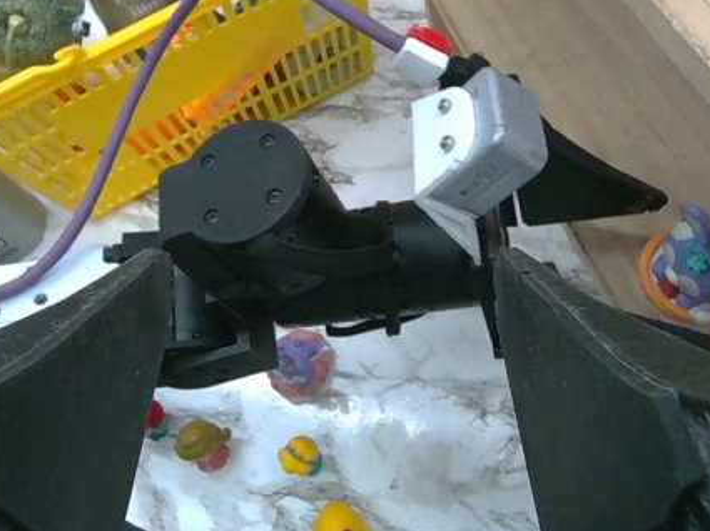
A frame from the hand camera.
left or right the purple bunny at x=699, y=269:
right
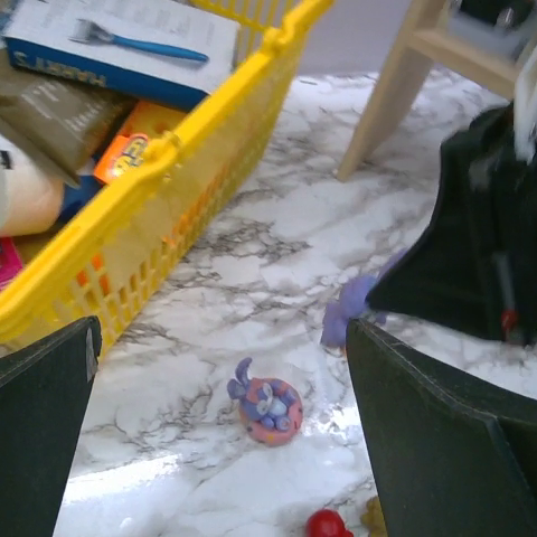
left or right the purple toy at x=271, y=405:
right
